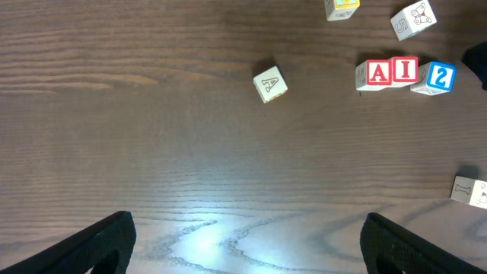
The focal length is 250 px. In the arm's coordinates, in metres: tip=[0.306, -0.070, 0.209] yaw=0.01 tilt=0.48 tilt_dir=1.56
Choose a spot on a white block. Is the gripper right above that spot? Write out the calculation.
White block: pixel (469, 191)
Spot straight below the gripper: (243, 167)
Error right in the picture ≈ 0.265 m
Error up in the picture ≈ -0.025 m
Picture right, in the arm's axes = (cos(yaw), sin(yaw)) = (cos(0.01), sin(0.01)) = (1.000, 0.010)
Picture up, in the arm's axes = (-sin(yaw), cos(yaw)) = (-0.010, 1.000)
Move = error right * picture right + error up * picture up = 0.265 * (1.000, 0.010) + (-0.025) * (-0.010, 1.000) = (0.265, -0.022) m
Target = tip + move = (0.306, -0.070) + (0.265, -0.022) = (0.571, -0.092) m
Distance to move = sqrt(0.265^2 + (-0.022)^2) = 0.266 m
Lined up (within 0.02 m)? 0.266 >= 0.02, so no
